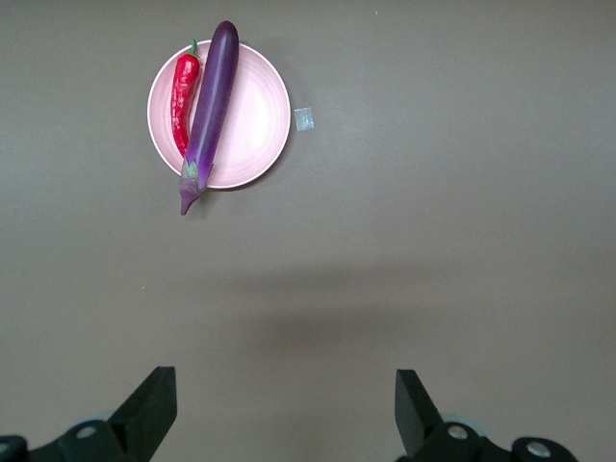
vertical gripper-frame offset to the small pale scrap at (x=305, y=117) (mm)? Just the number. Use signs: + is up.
195
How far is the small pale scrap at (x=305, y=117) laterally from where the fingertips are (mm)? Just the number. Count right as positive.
2
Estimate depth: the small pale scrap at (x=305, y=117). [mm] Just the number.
524
